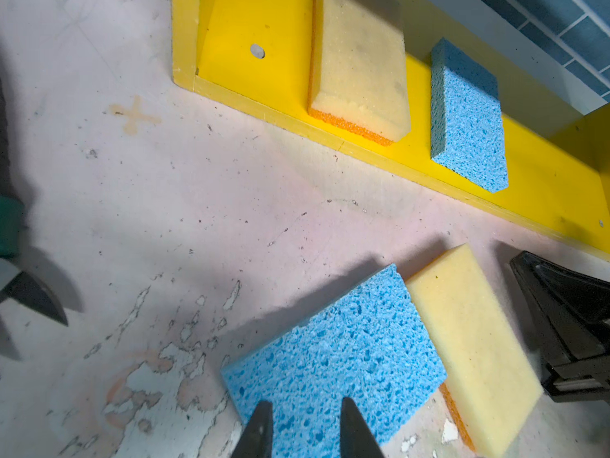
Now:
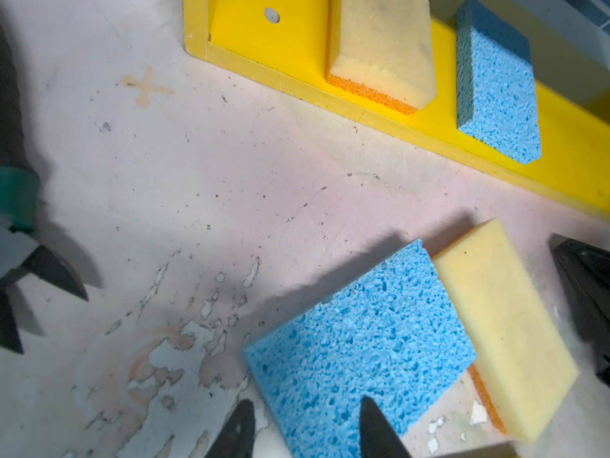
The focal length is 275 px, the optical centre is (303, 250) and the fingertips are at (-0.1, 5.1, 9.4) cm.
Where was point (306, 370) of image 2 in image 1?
[282, 392]
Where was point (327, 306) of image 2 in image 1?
[304, 330]
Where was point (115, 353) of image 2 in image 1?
[93, 377]
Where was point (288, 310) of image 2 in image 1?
[267, 332]
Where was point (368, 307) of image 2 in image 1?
[344, 329]
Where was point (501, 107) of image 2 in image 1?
[470, 141]
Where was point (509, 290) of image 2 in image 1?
[478, 312]
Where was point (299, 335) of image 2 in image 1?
[276, 358]
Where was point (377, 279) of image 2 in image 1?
[352, 303]
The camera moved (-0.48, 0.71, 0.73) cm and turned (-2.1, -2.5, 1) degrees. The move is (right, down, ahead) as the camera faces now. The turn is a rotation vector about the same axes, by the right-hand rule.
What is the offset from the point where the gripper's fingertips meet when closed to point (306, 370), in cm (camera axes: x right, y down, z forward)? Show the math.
Match in image 1: (282, 392)
Lens distortion: small, but non-square pixels can throw off triangulation
Depth ~ 12.7 cm
Right of the camera ~ 0.1 cm
Down from the camera ~ 5.1 cm
From the fingertips = (right, down, depth) - fingertips = (0.1, 5.1, 12.7) - (-0.1, 5.1, 9.4) = (0.2, 0.0, 3.3) cm
If I closed now, would that point be between the fingertips? no
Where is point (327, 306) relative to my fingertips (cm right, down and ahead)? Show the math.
Match in image 1: (304, 330)
Lens distortion: small, but non-square pixels can throw off triangulation
Depth ~ 13.7 cm
Right of the camera ~ 1.2 cm
Down from the camera ~ 2.6 cm
From the fingertips = (right, down, depth) - fingertips = (1.2, 2.6, 13.7) - (-0.1, 5.1, 9.4) = (1.3, -2.5, 4.3) cm
If I closed now, would that point be between the fingertips? no
